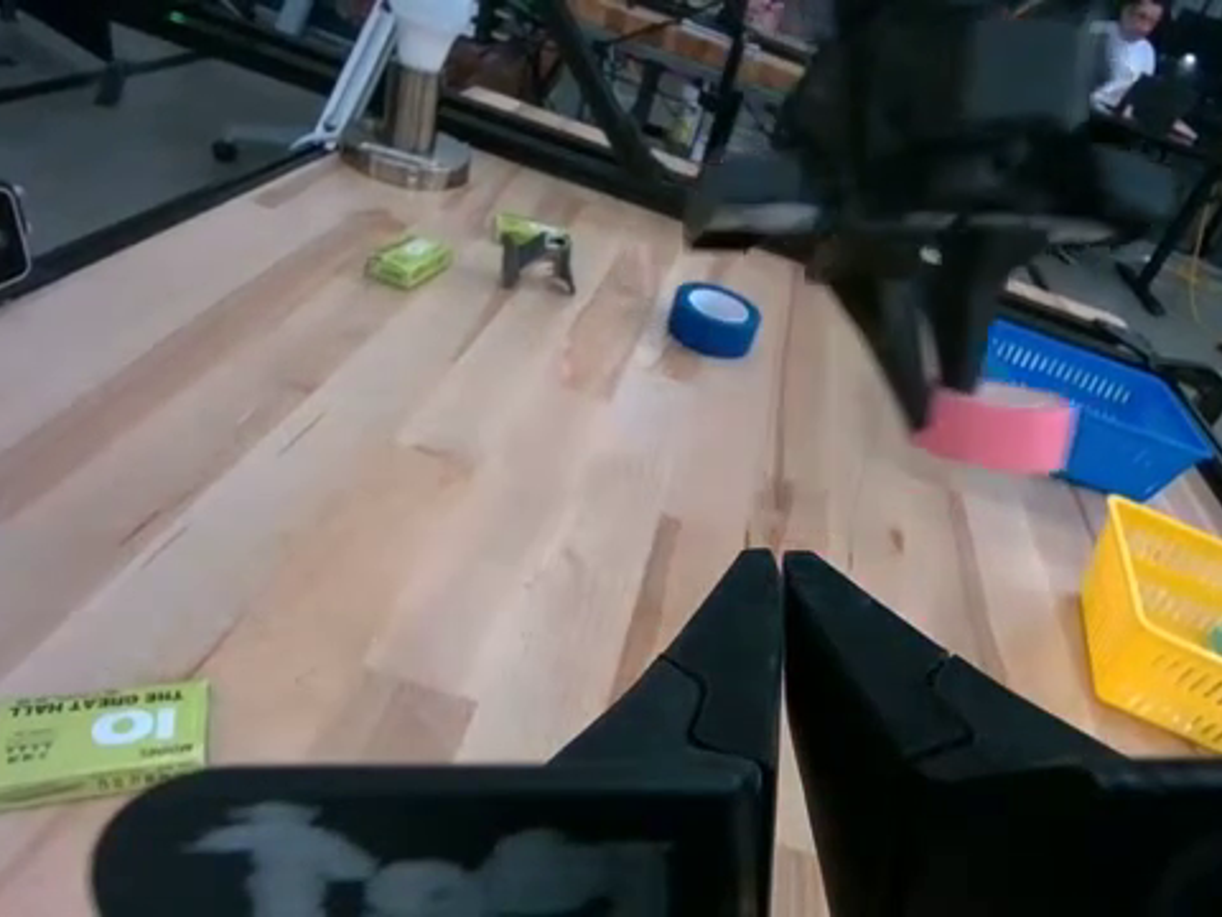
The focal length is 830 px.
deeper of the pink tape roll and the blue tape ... the blue tape
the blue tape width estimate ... 5.8 centimetres
